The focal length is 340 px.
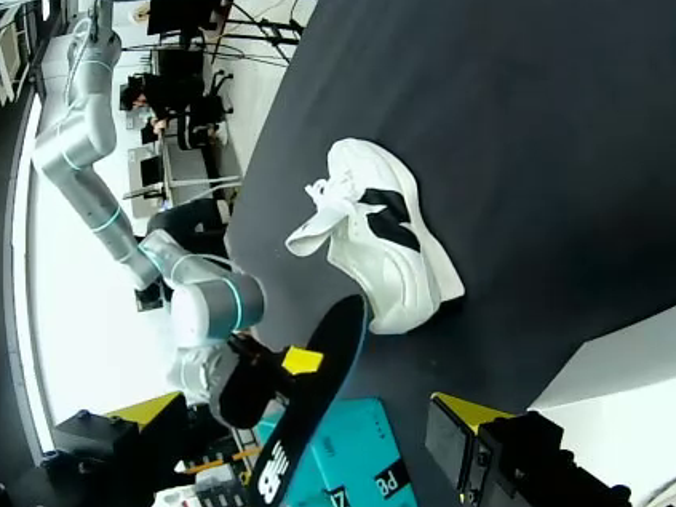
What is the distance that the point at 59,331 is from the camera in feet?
7.96

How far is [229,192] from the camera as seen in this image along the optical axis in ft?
11.25

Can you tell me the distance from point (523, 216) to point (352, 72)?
13.72 inches

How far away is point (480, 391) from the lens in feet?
1.27

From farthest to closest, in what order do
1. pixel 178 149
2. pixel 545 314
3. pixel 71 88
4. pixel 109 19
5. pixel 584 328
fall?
pixel 178 149, pixel 109 19, pixel 71 88, pixel 545 314, pixel 584 328

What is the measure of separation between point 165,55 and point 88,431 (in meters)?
5.24

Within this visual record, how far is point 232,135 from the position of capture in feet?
10.69

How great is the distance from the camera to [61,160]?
487 millimetres

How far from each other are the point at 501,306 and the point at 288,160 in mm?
537

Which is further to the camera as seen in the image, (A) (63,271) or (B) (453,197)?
(A) (63,271)

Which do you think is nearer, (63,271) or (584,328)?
(584,328)

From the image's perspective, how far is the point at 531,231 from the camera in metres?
0.31

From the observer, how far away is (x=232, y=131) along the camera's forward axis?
10.623 ft

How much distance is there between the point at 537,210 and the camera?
29.8 centimetres

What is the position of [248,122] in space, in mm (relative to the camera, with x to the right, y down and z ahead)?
(-792, -1204, 2838)

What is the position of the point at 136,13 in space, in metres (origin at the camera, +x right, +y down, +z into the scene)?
(-2.214, -2.835, 2.633)

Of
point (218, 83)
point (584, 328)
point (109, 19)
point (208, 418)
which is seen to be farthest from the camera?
point (218, 83)

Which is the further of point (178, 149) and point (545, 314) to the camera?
point (178, 149)

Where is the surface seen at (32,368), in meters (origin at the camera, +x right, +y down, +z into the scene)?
(-2.718, 1.003, 1.959)

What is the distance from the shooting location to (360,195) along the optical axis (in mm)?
428

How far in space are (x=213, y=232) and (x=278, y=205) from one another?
143.6 cm

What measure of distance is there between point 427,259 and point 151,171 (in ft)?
12.13

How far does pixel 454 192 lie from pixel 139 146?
4.32 m
